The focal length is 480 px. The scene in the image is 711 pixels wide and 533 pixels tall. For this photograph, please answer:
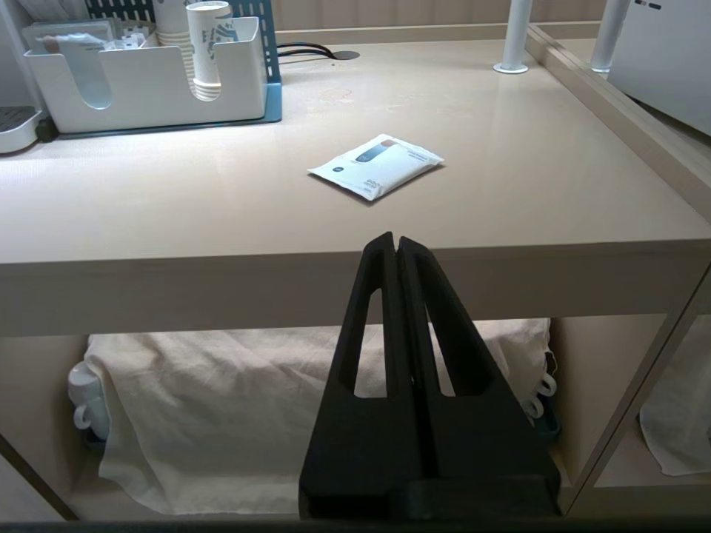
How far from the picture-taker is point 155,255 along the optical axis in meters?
0.43

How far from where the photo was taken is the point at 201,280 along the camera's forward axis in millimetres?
446

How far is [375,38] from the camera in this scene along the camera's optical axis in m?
0.96

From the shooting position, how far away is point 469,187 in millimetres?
512

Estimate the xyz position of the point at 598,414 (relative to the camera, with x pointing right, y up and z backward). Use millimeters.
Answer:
(338, -206, -671)

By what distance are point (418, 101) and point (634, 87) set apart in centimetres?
29.5

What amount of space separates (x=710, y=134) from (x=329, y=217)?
46.1cm

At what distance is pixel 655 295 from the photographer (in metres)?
0.48

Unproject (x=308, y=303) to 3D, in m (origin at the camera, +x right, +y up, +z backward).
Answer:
(-0.046, -0.036, -0.468)

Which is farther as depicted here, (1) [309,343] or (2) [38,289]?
(1) [309,343]

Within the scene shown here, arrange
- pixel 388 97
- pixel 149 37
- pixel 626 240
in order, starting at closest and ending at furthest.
pixel 626 240 < pixel 149 37 < pixel 388 97

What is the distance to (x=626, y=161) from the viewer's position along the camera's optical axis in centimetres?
54.8

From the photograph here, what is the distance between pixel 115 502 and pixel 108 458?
72mm

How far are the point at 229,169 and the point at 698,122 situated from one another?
0.56 m

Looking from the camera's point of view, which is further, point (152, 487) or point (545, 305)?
point (152, 487)

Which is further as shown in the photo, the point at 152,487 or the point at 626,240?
the point at 152,487

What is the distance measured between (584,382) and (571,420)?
0.285 ft

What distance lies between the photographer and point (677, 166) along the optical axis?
49.4 centimetres

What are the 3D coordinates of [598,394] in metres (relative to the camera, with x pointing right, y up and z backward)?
(0.336, -0.178, -0.667)

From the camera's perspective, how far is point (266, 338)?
76.8 centimetres

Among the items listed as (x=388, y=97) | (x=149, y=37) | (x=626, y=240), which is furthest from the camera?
(x=388, y=97)

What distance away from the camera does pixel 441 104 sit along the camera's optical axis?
0.70m

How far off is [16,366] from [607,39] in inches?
39.41
